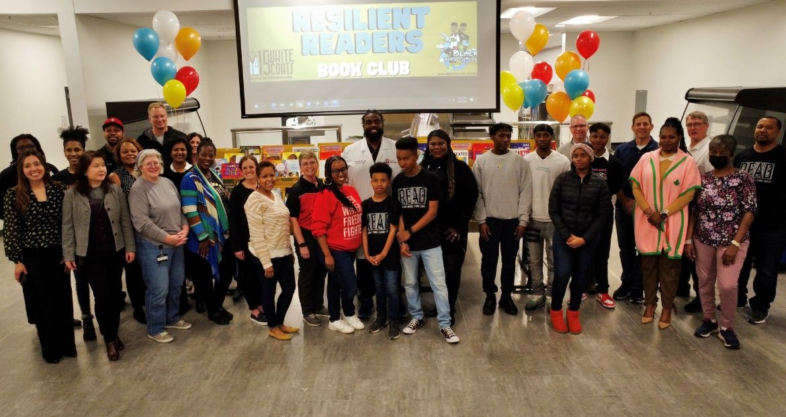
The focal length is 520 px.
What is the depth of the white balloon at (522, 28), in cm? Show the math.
Endpoints: (522, 10), (522, 42)
Real size ≈ 35.1 cm
Apparent size = 42 - 10 = 32 px
Depth = focal length * real size / apparent size = 520 * 35.1 / 32 = 570.4 cm
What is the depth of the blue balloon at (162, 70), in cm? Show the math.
Endpoints: (161, 56), (161, 85)
Real size ≈ 31.1 cm
Apparent size = 85 - 56 = 29 px
Depth = focal length * real size / apparent size = 520 * 31.1 / 29 = 557.7 cm
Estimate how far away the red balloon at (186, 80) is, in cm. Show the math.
Endpoints: (180, 67), (195, 89)
Real size ≈ 29.7 cm
Apparent size = sqrt((195 - 180)^2 + (89 - 67)^2) = 27 px
Depth = focal length * real size / apparent size = 520 * 29.7 / 27 = 572.0 cm
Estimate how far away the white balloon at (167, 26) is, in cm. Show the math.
Endpoints: (166, 10), (166, 43)
Real size ≈ 35.1 cm
Apparent size = 43 - 10 = 33 px
Depth = focal length * real size / apparent size = 520 * 35.1 / 33 = 553.1 cm
